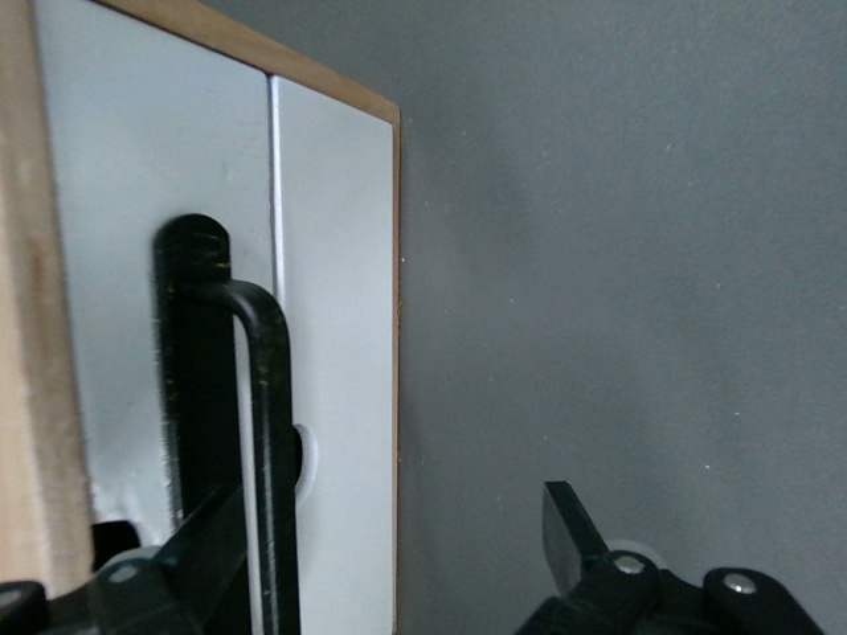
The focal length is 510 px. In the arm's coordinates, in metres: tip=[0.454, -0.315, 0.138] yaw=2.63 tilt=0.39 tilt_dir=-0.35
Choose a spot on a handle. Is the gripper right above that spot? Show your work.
Handle: pixel (270, 423)
Going straight down, the gripper lands at: (506, 393)
Offset right in the image ≈ -0.030 m
Offset up in the image ≈ 0.035 m (measured parallel to the ground, though from here the point appears below the landing spot)
Image right, in the arm's axes = (cos(yaw), sin(yaw)) = (cos(2.63), sin(2.63)) = (-0.872, 0.490)
Image up, in the arm's axes = (-sin(yaw), cos(yaw)) = (-0.490, -0.872)
Move = offset right * image right + offset up * image up = -0.030 * (-0.872, 0.490) + 0.035 * (-0.490, -0.872) = (0.009, -0.045) m
Target = tip + move = (0.454, -0.315) + (0.009, -0.045) = (0.463, -0.360) m
Distance to move = sqrt(0.009^2 + (-0.045)^2) = 0.046 m
Lined up (within 0.02 m)? 0.046 >= 0.02, so no
